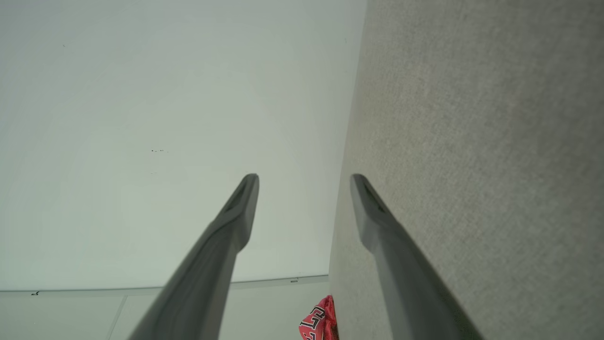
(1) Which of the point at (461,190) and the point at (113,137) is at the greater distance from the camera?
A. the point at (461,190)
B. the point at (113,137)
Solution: B
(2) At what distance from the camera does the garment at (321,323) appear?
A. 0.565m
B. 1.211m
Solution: A
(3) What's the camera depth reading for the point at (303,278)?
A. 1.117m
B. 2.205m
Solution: A
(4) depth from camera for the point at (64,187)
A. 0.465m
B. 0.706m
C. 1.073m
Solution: B
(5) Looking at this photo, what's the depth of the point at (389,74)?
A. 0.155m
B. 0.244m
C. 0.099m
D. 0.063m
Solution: B
